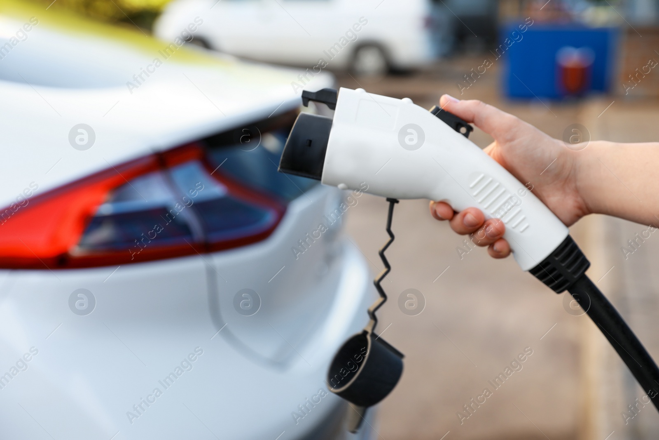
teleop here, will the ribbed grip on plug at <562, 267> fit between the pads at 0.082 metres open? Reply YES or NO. YES
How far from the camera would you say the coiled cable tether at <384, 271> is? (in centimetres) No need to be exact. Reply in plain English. In this image, the depth of the coiled cable tether at <384, 271> is roughly 85 centimetres.
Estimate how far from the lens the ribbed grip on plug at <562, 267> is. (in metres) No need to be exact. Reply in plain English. Looking through the camera, the ribbed grip on plug at <562, 267> is about 0.84 metres away.
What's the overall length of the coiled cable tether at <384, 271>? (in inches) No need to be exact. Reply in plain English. The longest side of the coiled cable tether at <384, 271> is approximately 5 inches.
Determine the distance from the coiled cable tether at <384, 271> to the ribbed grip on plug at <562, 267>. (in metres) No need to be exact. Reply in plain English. The Euclidean distance from the coiled cable tether at <384, 271> to the ribbed grip on plug at <562, 267> measures 0.16 metres.
